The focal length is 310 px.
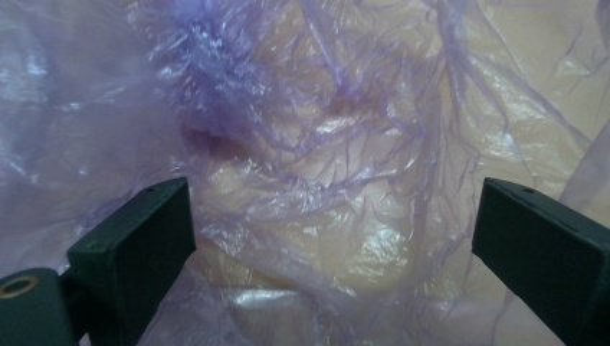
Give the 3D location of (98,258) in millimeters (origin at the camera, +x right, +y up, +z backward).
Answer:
(-38, -16, -58)

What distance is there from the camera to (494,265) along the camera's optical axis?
0.290 feet

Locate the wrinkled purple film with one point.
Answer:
(324, 165)

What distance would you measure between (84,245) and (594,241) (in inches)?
3.93

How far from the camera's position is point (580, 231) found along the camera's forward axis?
6.5 cm

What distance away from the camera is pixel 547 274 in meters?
0.072

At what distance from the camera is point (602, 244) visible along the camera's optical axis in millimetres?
61

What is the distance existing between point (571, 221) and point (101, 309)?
0.100m

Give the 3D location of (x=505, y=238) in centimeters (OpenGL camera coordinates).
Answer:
(5.4, -1.8, -8.3)

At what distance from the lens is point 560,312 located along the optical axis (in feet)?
0.226

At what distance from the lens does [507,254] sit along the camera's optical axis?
83 mm

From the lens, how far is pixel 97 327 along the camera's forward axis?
0.061m

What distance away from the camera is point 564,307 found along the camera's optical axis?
68 mm
